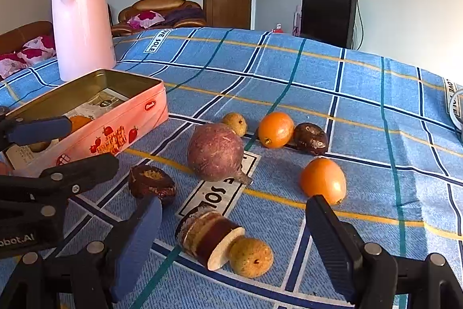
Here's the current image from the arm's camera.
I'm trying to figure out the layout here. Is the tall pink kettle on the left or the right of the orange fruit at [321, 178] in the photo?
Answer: left
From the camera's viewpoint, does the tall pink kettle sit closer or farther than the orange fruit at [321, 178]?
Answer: farther
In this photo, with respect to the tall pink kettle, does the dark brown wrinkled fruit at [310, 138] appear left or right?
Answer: right
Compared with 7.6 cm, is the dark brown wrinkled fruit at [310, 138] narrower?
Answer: Yes
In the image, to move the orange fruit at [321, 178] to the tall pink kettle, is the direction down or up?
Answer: up
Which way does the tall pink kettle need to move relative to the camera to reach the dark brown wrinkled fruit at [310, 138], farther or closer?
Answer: closer
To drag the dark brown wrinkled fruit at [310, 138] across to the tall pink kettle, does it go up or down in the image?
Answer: up
